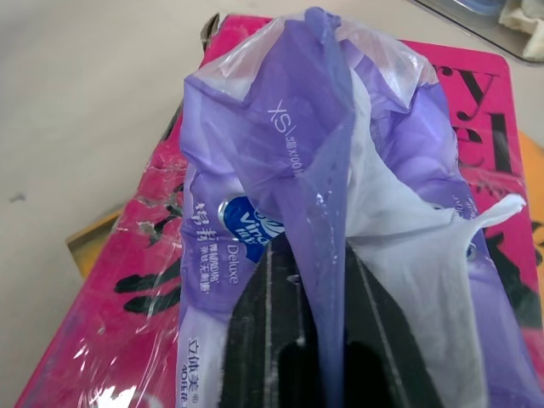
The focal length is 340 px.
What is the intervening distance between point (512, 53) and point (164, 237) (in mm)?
324

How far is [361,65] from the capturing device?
117 millimetres

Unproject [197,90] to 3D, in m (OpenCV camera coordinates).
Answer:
(-0.024, -0.039, 0.115)

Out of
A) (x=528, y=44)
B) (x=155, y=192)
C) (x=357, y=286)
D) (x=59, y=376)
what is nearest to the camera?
(x=357, y=286)

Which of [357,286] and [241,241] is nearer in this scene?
[357,286]

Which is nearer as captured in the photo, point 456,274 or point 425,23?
point 456,274

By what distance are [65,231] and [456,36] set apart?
336mm

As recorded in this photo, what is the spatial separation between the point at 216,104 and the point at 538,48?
0.32 metres

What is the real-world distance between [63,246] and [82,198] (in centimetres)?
3.0

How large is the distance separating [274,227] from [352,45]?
7.1 centimetres

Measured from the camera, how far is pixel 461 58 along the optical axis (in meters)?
0.18

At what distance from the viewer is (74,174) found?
0.20 meters

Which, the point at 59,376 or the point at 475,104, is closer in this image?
the point at 59,376

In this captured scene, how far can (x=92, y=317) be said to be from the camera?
0.348 ft

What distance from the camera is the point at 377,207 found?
3.87 inches

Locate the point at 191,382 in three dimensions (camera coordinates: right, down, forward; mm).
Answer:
(-21, 49, 92)

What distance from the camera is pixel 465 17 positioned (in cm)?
30.0

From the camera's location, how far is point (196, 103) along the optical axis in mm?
115

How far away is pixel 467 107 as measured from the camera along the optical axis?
0.16 meters

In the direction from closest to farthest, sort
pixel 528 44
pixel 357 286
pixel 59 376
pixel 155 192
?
1. pixel 357 286
2. pixel 59 376
3. pixel 155 192
4. pixel 528 44

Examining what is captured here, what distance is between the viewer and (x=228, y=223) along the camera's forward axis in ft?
0.35

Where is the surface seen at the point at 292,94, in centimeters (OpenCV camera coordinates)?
(0.8, -3.4, 10.3)
